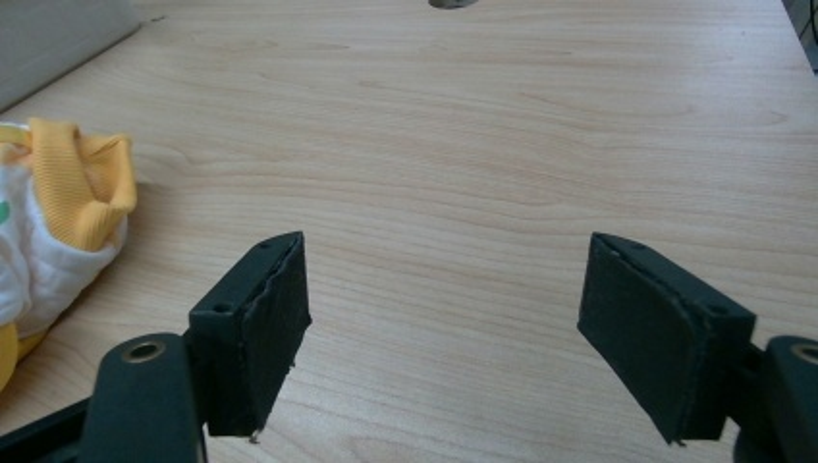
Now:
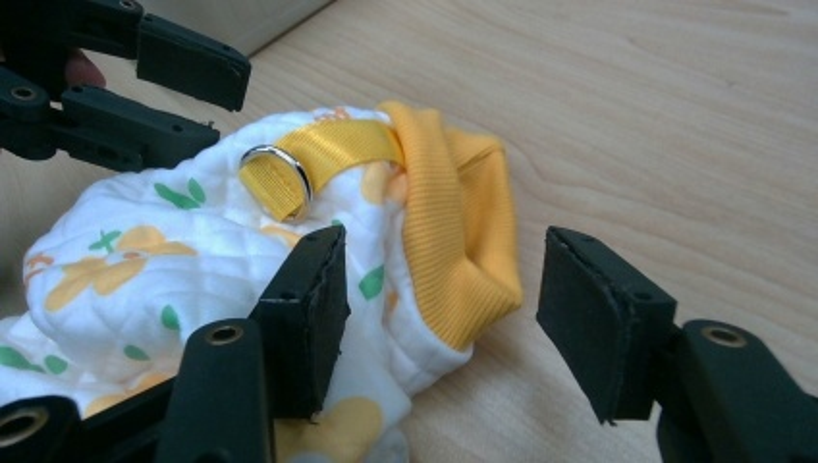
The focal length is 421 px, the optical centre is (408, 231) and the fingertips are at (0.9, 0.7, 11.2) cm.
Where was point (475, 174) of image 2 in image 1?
[108, 156]
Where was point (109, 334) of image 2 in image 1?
out of view
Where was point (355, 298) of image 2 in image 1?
out of view
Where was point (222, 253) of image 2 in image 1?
out of view
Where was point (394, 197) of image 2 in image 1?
[22, 166]
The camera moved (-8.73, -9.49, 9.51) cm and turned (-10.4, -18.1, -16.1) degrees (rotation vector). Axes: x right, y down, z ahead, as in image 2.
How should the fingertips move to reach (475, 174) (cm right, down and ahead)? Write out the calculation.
Match in image 1: (108, 156)
Lens distortion: small
Corrected for the turn = (108, 156) rotated by (10.4, 18.1, 16.1) degrees = (302, 34)
Disparity in x = 302 - 475 = -173 px
Pixels from centre = 302 - 408 = -106 px
Depth = (focal length * move right - pixels from centre * move ahead) / disparity = (421 * (-8.73) - (-106) * 9.51) / (-173) = (-3675.33 - (-1008.06)) / (-173) = -2667.27 / (-173) = 15.4 cm
Right of the camera = (x - centre x) * depth / focal length = (475 - 408) * 15.4 / 421 = 2.5 cm
Down from the camera = (y - centre y) * depth / focal length = (174 - 231) * 15.4 / 421 = -2.1 cm
Offset = (right, down, depth) - fingertips = (2.5, -2.1, 15.4) - (0.9, 0.7, 11.2) = (1.6, -2.8, 4.2) cm
Between the fingers? no
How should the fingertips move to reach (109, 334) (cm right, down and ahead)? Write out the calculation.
Match in image 1: out of view, so can't triangulate
Estimated depth ≈ 8.2 cm
Right of the camera = (x - centre x) * depth / focal length = (109 - 408) * 8.2 / 421 = -5.8 cm
Down from the camera = (y - centre y) * depth / focal length = (334 - 231) * 8.2 / 421 = 2.0 cm
Offset = (right, down, depth) - fingertips = (-5.8, 2.0, 8.2) - (0.9, 0.7, 11.2) = (-6.7, 1.3, -3.0) cm
Between the fingers? no
